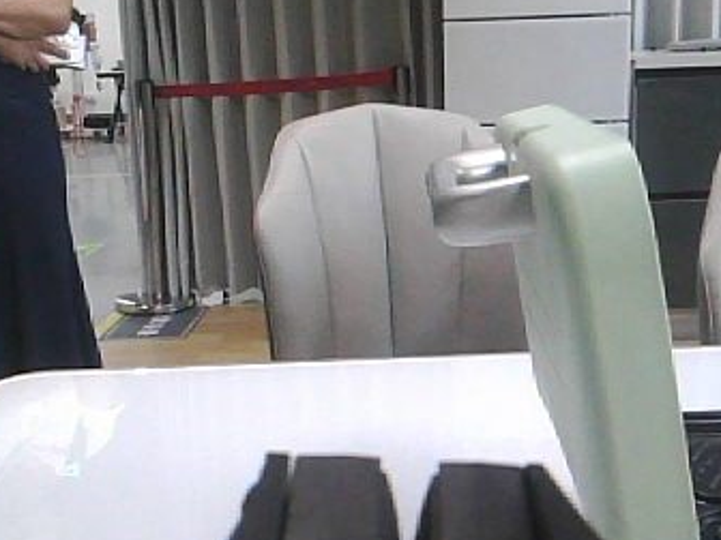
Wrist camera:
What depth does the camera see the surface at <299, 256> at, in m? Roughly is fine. 1.7
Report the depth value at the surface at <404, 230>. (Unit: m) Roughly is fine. 1.8
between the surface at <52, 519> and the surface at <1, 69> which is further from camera surface at <1, 69>
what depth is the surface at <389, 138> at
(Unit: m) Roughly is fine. 1.8
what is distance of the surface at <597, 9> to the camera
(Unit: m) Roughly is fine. 3.1
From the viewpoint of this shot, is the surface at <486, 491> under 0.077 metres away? No
